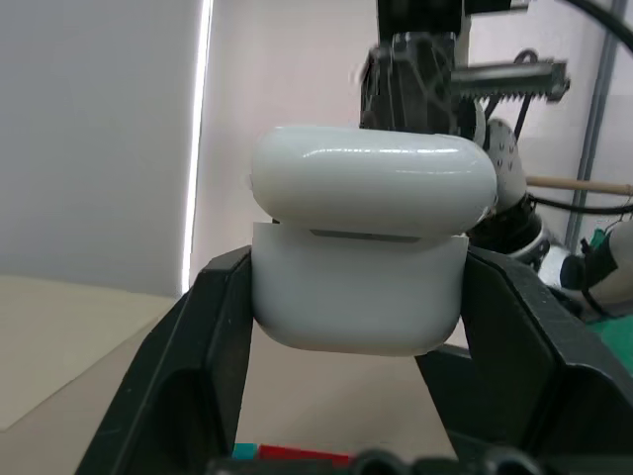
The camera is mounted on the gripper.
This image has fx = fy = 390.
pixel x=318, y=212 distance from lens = 7.9cm
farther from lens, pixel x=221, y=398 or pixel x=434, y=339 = Pixel x=434, y=339
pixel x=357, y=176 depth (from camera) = 7.6cm
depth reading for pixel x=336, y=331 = 9.0cm
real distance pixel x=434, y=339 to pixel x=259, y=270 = 4.3cm
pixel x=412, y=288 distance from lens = 8.8cm
